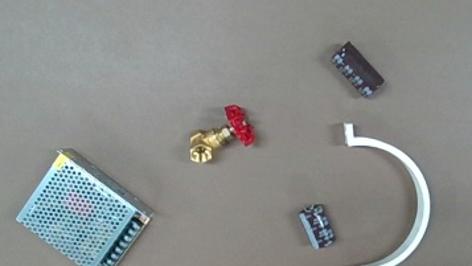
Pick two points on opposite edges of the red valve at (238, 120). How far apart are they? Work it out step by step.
Real size ≈ 4.7 cm
Edges: (230, 105), (250, 143)
Apparent size = √((250 − 230)² + (143 − 105)²) = 43 px
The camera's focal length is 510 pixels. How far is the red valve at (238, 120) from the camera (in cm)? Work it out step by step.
Distance from the camera = focal length × real size ÷ apparent size = 510 × 4.7 ÷ 43 = 55.7 cm
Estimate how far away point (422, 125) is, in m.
0.606
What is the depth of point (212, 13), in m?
0.593
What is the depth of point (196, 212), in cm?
62.9
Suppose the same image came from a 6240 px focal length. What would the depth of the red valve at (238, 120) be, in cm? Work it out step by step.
Distance from the camera = focal length × real size ÷ apparent size = 6240 × 4.7 ÷ 43 = 682.0 cm
